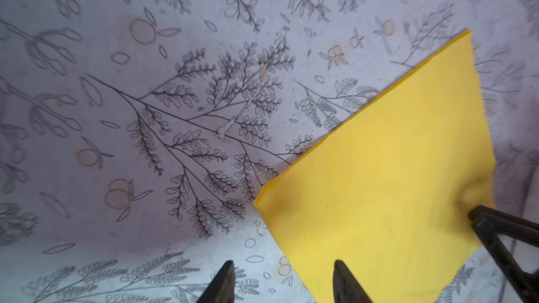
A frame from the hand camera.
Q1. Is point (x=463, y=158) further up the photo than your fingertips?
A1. Yes.

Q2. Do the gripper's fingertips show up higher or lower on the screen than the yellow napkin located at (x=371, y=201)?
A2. Lower.

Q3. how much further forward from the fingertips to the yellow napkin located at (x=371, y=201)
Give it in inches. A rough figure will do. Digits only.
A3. 2

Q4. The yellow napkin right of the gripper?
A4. Yes.

